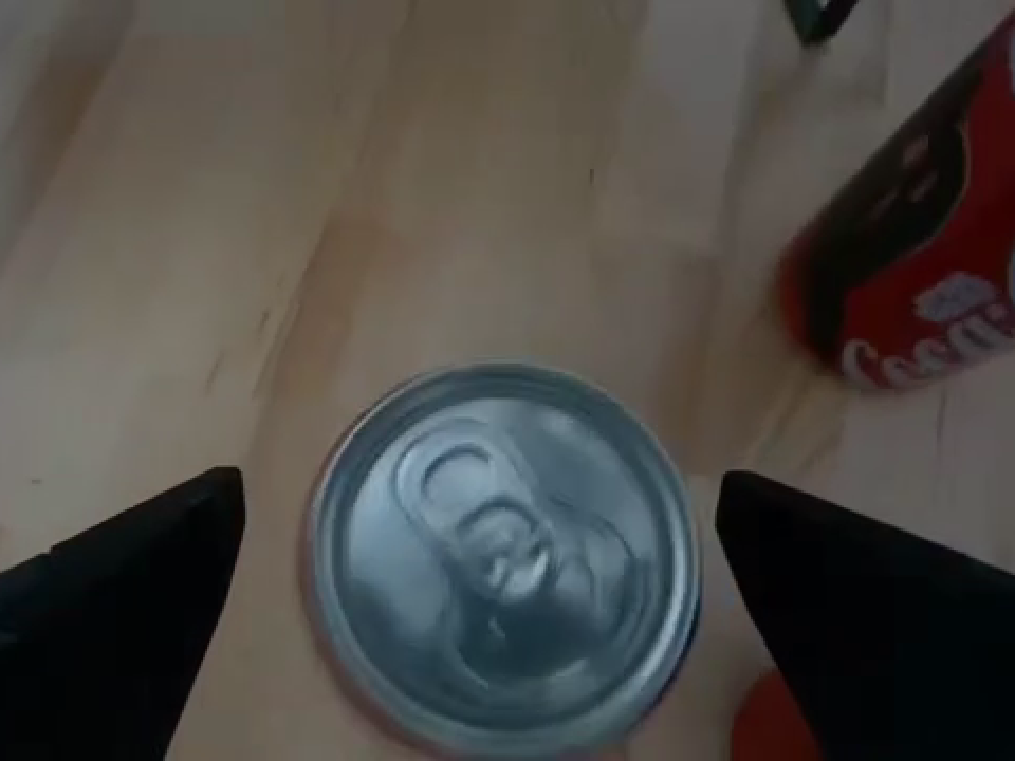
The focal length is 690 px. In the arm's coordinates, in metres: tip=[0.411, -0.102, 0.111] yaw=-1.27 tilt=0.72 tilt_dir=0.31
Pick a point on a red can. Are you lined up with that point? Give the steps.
Red can: pixel (939, 267)
Spot straight below the gripper: (466, 577)
Gap right in the image ~ 0.113 m
Gap up in the image ~ 0.063 m
Image right, in the arm's axes = (cos(yaw), sin(yaw)) = (cos(-1.27), sin(-1.27)) = (0.296, -0.955)
Image up, in the arm's axes = (-sin(yaw), cos(yaw)) = (0.955, 0.296)
Move = gap right * image right + gap up * image up = 0.113 * (0.296, -0.955) + 0.063 * (0.955, 0.296) = (0.094, -0.089) m
New position = tip + move = (0.411, -0.102) + (0.094, -0.089) = (0.505, -0.191) m
Distance to move = sqrt(0.094**2 + (-0.089)**2) = 0.129 m
Lined up (within 0.02 m)? 0.129 >= 0.02, so no
